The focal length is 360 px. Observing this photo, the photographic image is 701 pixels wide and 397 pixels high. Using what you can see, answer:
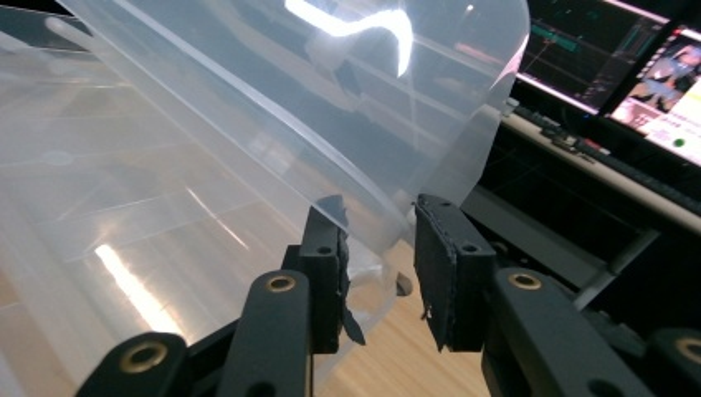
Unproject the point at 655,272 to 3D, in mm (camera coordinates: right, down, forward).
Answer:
(1411, 340, 1646)

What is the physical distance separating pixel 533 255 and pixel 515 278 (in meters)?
1.667

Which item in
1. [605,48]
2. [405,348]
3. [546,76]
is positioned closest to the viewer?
[405,348]

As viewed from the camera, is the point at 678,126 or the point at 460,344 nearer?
the point at 460,344

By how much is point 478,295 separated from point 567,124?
1601 millimetres

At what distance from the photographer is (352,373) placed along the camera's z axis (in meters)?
0.286

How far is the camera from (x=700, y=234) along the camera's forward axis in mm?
843

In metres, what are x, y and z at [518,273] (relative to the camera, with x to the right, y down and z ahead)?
(0.033, 0.015, 0.071)

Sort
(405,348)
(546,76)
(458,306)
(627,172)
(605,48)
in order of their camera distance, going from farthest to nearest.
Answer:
(546,76) → (605,48) → (627,172) → (405,348) → (458,306)

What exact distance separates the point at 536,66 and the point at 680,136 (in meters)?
0.525

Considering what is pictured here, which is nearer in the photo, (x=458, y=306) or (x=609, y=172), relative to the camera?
(x=458, y=306)

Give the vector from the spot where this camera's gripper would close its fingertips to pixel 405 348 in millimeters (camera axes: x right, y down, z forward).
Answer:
(43, 131, 216)

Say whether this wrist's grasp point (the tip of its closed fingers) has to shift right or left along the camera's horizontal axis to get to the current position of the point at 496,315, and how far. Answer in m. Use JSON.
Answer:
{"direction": "right", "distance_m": 0.019}

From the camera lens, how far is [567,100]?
136.4 centimetres

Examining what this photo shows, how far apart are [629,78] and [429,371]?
1.418 m

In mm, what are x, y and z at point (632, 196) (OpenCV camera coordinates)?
(710, -6, 895)

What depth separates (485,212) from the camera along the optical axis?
5.300 ft

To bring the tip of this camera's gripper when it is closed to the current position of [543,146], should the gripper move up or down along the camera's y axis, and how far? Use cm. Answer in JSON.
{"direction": "up", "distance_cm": 14.9}

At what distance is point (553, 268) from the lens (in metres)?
1.507

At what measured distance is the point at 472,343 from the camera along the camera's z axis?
78 mm

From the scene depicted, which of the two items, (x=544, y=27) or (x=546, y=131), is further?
(x=544, y=27)

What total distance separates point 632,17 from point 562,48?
0.685ft

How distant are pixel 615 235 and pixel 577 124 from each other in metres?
0.625

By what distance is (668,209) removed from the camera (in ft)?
3.099

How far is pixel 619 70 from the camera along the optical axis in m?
1.256

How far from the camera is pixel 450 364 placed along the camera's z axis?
13.15 inches

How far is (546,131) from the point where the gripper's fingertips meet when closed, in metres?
1.287
